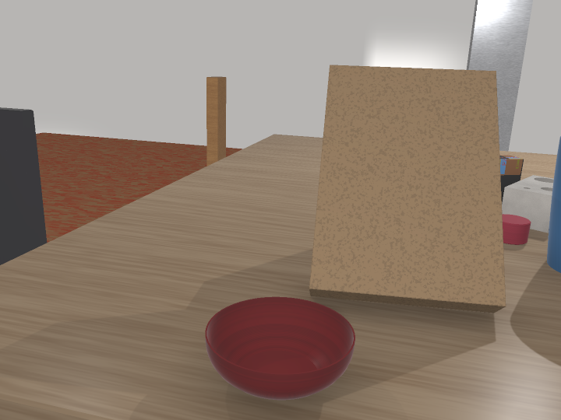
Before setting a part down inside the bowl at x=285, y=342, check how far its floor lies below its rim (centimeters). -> 3.0
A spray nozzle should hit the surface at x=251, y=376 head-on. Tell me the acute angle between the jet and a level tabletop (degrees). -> 4
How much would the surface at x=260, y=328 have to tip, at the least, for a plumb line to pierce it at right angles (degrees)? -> 48
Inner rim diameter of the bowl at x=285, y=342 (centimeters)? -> 8.9
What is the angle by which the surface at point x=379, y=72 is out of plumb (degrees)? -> 37
